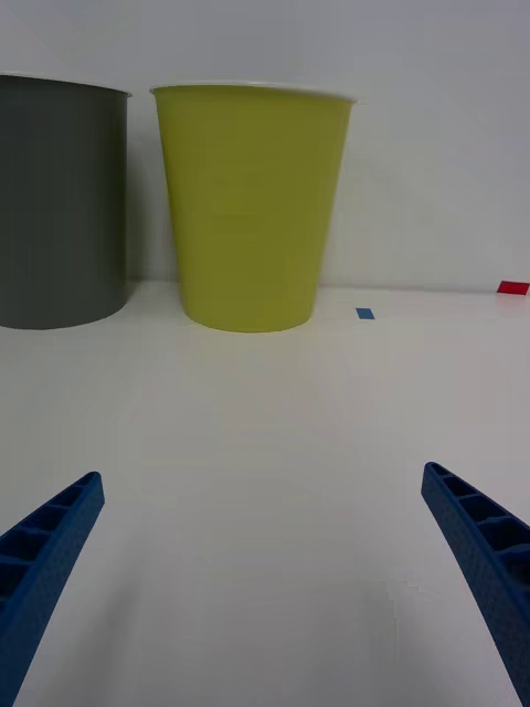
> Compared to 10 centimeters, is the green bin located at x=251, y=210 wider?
yes
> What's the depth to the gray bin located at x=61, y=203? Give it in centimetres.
40.2 centimeters
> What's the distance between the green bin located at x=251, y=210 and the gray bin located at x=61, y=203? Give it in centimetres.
17.8 centimeters
